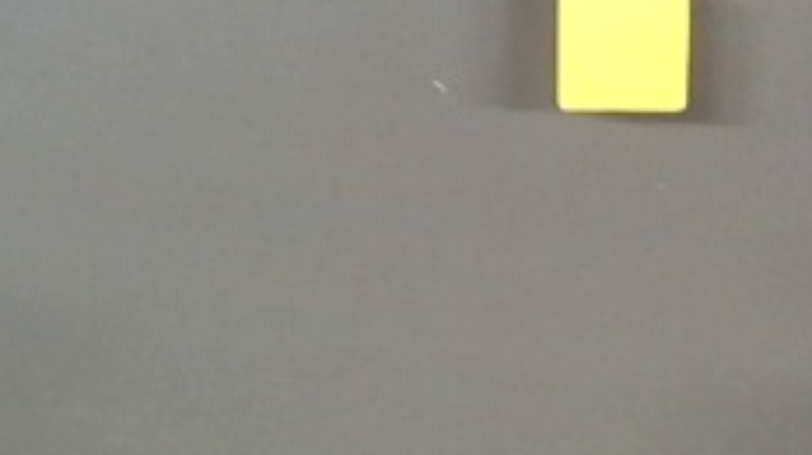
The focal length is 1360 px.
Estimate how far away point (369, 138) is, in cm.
57.4
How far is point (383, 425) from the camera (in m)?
0.589
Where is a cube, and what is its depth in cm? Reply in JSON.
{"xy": [617, 47], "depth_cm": 51.7}
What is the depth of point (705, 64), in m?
0.569
